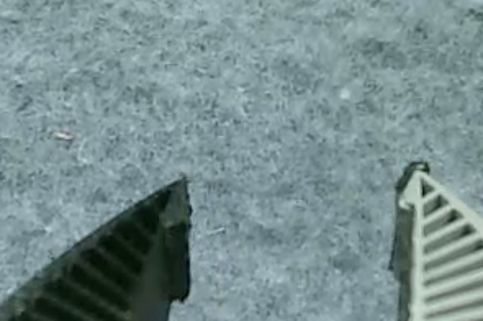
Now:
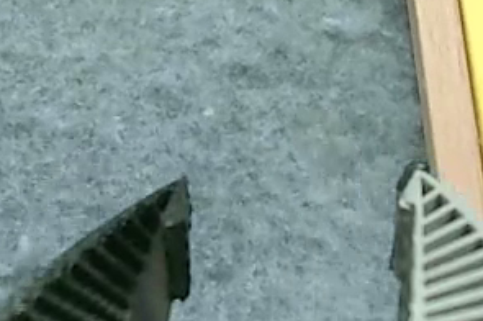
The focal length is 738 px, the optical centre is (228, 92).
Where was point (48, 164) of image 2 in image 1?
[168, 133]
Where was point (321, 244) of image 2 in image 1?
hidden
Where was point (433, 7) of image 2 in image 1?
out of view
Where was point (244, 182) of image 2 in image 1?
[375, 169]
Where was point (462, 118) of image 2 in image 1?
out of view
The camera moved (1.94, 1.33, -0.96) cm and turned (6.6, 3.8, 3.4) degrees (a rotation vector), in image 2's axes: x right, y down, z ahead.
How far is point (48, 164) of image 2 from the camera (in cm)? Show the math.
Match in image 1: (168, 133)
Lens distortion: small
Corrected for the turn = (168, 133) rotated by (-6.6, -3.8, -3.4) degrees = (122, 225)
Shift in x = 122 - 48 = 74 px
Pixels from centre = 122 - 228 = -106 px
Depth = (focal length × move right - pixels from centre × move ahead) / shift = (738 × 1.94 - (-106) × (-0.96)) / 74 = (1431.72 - 101.76) / 74 = 1329.96 / 74 = 18.0 cm
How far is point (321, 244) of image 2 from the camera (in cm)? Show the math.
Match in image 1: hidden, so can't triangulate
Depth by eye ≈ 16.8 cm
